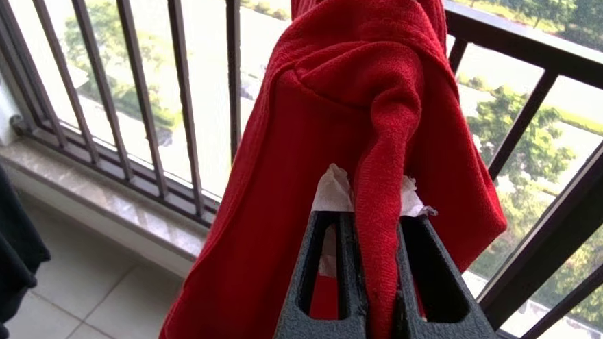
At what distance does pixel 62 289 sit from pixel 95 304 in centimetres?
13.4

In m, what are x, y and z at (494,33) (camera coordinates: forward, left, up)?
(0.527, -0.225, 0.159)

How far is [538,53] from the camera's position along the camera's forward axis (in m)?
0.516

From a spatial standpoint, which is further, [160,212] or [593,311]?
[160,212]

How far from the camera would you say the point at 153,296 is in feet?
4.491

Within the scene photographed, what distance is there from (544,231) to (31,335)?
4.551 feet

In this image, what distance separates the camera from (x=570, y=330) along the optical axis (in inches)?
31.56

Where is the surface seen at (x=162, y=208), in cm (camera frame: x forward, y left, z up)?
(133.6, 41.3, -11.6)

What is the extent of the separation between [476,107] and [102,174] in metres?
1.117

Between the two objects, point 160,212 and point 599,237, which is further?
point 160,212

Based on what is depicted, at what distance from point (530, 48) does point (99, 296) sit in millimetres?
1348

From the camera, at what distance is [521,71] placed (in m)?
0.618

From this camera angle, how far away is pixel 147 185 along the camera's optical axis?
4.475ft

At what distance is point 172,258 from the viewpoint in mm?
1363

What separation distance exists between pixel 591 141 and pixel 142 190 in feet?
3.685

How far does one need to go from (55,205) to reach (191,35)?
0.897 m

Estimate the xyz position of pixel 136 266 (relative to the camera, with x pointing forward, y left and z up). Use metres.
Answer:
(1.444, 0.533, -0.313)

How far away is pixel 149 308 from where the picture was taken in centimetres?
134.5

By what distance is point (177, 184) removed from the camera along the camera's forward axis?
1.323 m

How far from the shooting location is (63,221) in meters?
1.582

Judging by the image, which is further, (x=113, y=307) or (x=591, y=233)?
(x=113, y=307)
